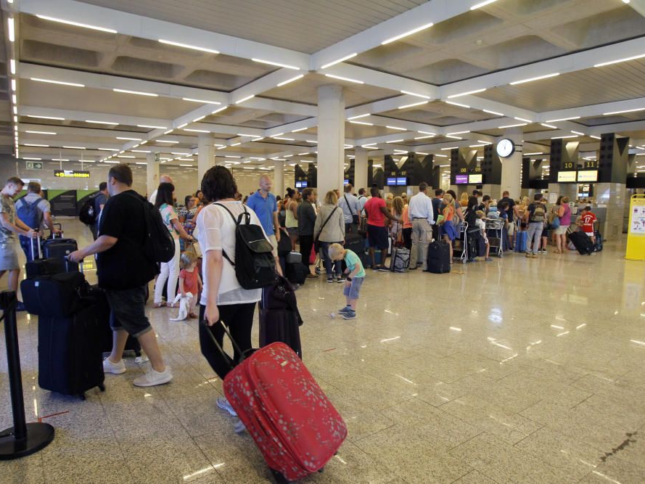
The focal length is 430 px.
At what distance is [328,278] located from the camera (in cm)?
773

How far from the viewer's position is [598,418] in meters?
2.91

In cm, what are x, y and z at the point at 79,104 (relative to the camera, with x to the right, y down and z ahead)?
(-803, -455, 1429)

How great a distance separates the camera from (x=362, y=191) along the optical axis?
1113 cm

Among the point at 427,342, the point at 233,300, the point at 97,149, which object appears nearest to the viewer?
the point at 233,300

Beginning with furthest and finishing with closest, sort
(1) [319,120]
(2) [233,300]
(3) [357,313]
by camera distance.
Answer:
(1) [319,120], (3) [357,313], (2) [233,300]

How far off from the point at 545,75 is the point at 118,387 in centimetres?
994

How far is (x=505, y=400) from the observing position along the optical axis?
3.15 m

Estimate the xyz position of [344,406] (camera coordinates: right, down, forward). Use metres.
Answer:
(0.16, 1.15, 3.03)

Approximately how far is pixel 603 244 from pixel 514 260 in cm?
658

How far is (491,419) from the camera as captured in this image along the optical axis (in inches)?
113

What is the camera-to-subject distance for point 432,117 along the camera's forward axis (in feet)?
54.5

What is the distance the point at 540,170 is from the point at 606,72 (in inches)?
565

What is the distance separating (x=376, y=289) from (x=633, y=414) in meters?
4.33

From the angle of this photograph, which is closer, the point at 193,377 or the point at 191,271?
the point at 193,377

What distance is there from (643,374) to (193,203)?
815cm

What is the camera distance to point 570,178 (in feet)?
57.8

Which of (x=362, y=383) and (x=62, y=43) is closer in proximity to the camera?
(x=362, y=383)

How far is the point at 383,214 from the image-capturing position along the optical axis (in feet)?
27.4

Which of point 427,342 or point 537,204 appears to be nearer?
point 427,342

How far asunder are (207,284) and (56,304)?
115 centimetres

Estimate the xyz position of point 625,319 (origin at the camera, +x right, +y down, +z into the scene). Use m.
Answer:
(3.78, 0.97, 5.40)

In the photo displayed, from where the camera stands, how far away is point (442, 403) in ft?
10.2
